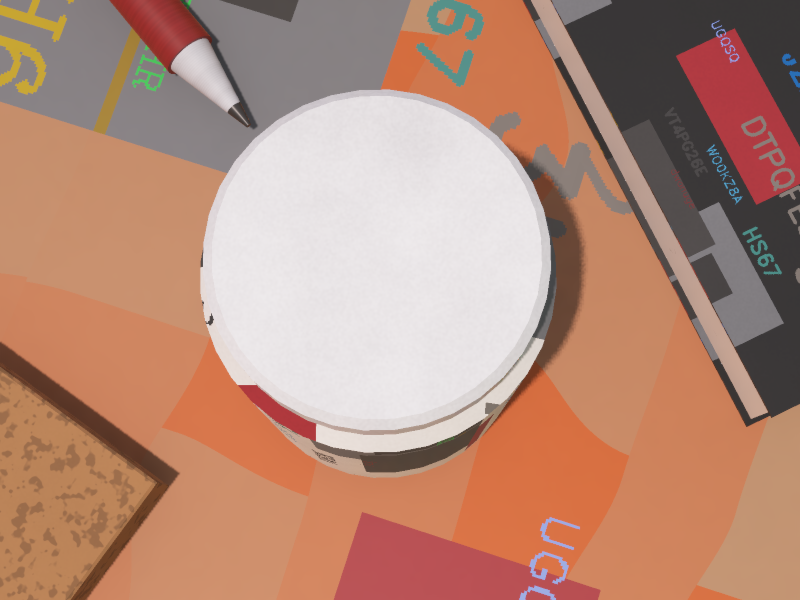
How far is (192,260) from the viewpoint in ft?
1.350

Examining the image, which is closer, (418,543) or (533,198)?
(533,198)

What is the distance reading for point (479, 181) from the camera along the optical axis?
28.7 cm

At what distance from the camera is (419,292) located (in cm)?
28.3

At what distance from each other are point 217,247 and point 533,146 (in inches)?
6.13

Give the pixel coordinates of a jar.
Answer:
(378, 279)

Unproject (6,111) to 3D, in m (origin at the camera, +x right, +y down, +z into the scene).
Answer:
(-0.114, -0.055, 0.419)

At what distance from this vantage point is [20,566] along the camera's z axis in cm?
37.5

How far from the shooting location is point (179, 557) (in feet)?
1.302

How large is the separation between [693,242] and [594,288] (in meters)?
0.037

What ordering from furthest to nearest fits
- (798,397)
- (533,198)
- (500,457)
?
(500,457), (798,397), (533,198)

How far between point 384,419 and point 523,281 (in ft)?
0.126

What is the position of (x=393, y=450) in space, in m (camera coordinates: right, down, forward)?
(-0.001, 0.031, 0.298)

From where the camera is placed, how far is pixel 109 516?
0.378m

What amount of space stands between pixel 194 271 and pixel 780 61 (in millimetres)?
173

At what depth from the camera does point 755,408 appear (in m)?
0.393

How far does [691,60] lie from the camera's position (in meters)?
0.392

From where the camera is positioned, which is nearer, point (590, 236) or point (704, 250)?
point (704, 250)
